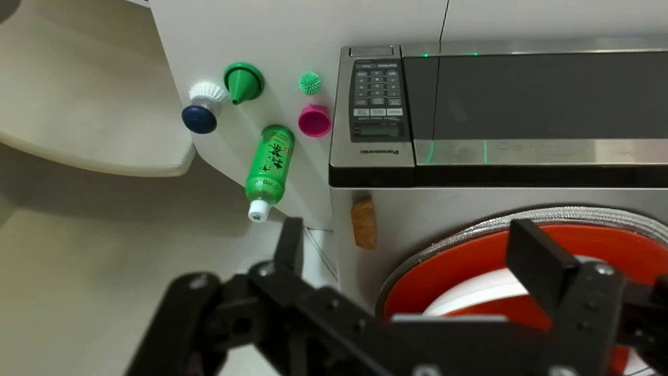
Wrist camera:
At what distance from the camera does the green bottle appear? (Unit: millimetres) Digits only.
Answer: 659
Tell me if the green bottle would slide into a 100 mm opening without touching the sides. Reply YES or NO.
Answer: YES
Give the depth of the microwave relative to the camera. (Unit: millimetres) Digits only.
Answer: 455
